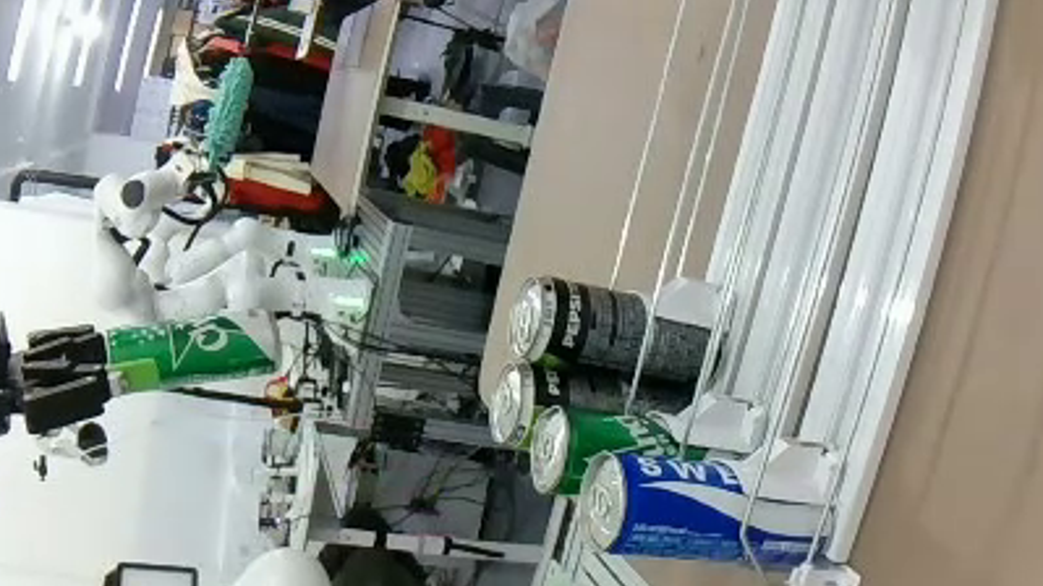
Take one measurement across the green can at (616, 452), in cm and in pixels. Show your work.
Actual size ≈ 10.3 cm
Edges: (531, 452), (701, 452)
Size in pixels = 701 - 531 = 170 px
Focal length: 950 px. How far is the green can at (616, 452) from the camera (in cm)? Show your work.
Depth = focal length × actual size / size in pixels = 950 × 10.3 / 170 = 57.6 cm
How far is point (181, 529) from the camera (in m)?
3.67
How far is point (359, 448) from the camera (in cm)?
322.3
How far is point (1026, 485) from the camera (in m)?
0.40
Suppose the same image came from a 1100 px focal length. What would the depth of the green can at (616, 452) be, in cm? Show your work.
Depth = focal length × actual size / size in pixels = 1100 × 10.3 / 170 = 66.6 cm
